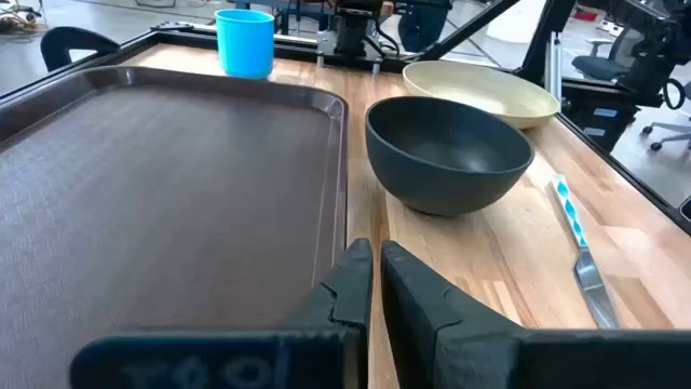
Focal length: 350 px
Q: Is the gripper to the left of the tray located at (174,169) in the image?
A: no
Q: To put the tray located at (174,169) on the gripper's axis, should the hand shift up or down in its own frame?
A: down
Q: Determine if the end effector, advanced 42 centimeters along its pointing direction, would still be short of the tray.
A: no
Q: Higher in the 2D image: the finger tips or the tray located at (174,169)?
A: the tray located at (174,169)
